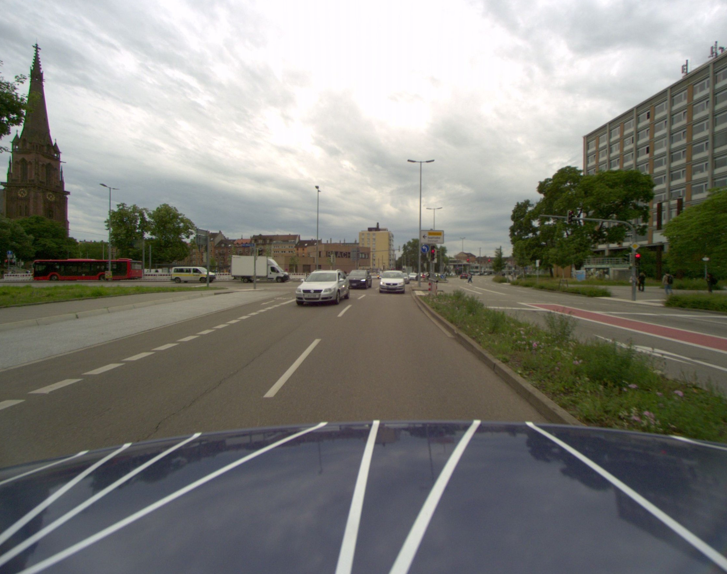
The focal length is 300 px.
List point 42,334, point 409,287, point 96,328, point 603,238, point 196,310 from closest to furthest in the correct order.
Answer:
point 42,334 < point 96,328 < point 196,310 < point 409,287 < point 603,238

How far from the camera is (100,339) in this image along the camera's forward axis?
7.78 meters

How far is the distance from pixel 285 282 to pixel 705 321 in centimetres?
3415

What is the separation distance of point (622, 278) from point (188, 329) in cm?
4709

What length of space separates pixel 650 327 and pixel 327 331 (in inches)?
415

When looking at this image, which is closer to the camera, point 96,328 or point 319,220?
point 96,328

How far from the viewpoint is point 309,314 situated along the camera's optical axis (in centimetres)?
1095

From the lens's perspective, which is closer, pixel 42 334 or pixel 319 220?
pixel 42 334

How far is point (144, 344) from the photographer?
746 centimetres

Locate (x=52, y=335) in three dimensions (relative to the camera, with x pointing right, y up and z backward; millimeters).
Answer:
(-7838, -1210, -7999)

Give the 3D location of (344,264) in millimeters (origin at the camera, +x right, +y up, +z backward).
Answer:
(-4236, 5347, -70078)

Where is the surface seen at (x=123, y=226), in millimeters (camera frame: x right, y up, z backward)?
(-63639, 16362, -81696)

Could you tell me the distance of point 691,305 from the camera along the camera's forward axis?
14434 mm

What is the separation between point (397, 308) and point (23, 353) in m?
10.4

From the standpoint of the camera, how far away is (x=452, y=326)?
7.90 m

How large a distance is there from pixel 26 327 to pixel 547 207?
59644 millimetres

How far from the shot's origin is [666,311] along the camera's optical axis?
1396 centimetres

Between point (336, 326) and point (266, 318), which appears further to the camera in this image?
point (266, 318)

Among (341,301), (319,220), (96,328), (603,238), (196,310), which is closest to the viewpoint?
(96,328)

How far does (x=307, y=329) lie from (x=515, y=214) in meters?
61.1

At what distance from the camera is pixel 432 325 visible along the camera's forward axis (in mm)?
8554

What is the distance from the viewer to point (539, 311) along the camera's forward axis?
1286 centimetres

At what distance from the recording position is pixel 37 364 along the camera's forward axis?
19.6ft
